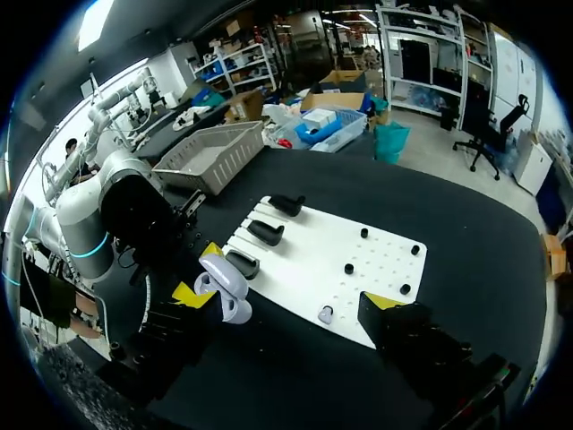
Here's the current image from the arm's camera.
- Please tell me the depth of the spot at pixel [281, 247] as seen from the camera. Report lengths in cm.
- roughly 28.2 cm
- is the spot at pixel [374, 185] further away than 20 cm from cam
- yes
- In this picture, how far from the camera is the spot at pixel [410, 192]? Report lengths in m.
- roughly 0.297 m
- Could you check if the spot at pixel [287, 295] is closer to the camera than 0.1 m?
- no
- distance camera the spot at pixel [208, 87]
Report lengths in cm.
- roughly 264.7 cm
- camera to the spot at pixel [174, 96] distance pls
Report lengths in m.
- roughly 3.053 m
